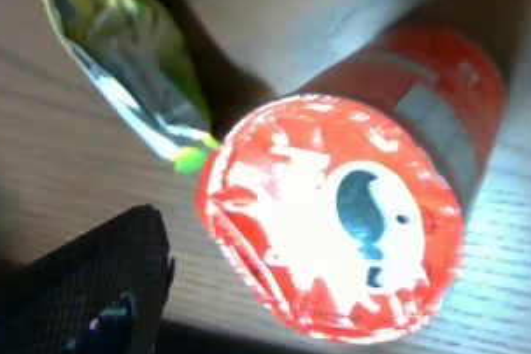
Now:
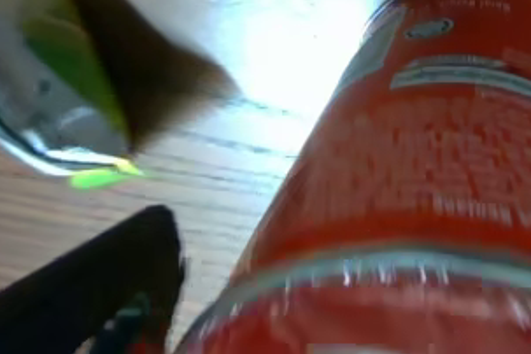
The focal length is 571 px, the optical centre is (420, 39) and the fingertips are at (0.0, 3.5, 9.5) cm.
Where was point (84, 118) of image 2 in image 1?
[187, 109]
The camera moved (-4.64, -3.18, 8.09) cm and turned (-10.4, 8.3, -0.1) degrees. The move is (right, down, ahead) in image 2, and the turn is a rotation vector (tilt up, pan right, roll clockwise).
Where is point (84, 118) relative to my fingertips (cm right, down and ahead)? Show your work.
In image 1: (187, 109)
Lens distortion: small
With the camera's turn undone = (187, 109) rotated by (10.4, -8.3, 0.1) degrees = (85, 6)
Shift in y = 6 − 118 = -112 px
Pixels from centre = 6 − 39 = -33 px
Depth = (focal length × move down − pixels from centre × move ahead) ÷ shift = (571 × (-3.18) − (-33) × 8.09) ÷ (-112) = (-1815.78 − (-266.97)) ÷ (-112) = -1548.81 ÷ (-112) = 13.8 cm
Right of the camera = (x − centre x) × depth ÷ focal length = (84 − 420) × 13.8 ÷ 571 = -8.1 cm
Down from the camera = (y − centre y) × depth ÷ focal length = (118 − 39) × 13.8 ÷ 571 = 1.9 cm
From the fingertips = (right, down, depth) − fingertips = (-8.1, 1.9, 13.8) − (0.0, 3.5, 9.5) = (-8.1, -1.6, 4.3) cm
Between the fingers? no
